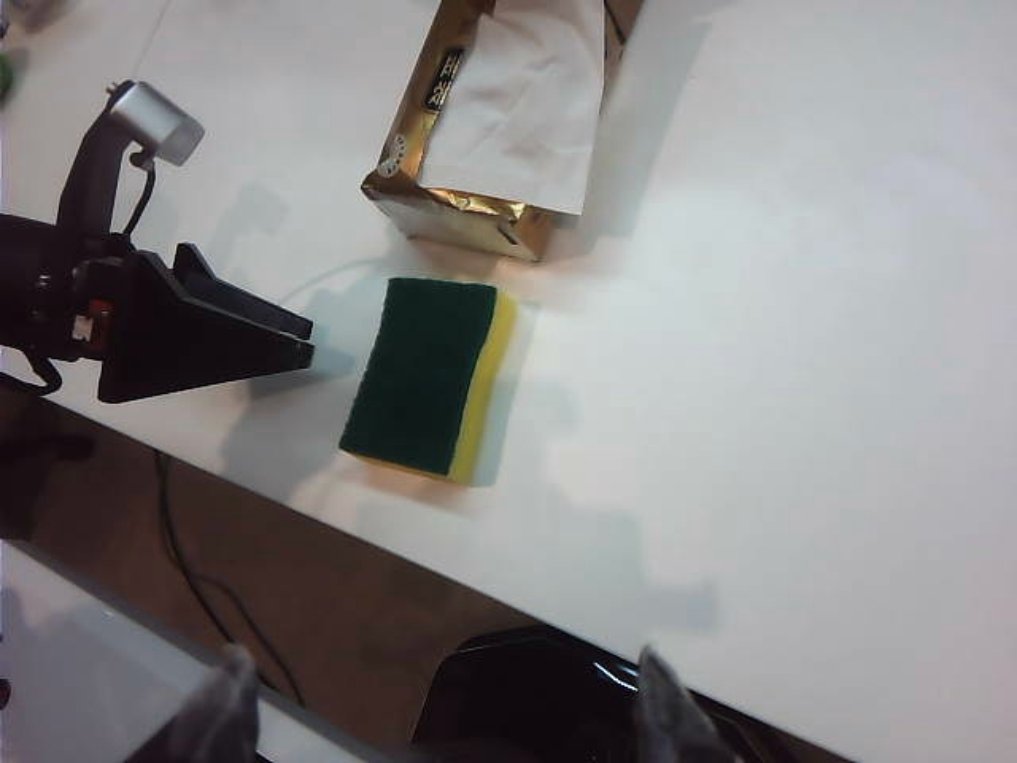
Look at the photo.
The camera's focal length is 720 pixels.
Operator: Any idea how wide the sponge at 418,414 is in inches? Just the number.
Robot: 2.8
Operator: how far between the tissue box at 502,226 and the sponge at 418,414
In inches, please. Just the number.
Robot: 4.2
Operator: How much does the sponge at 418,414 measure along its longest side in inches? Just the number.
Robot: 4.0
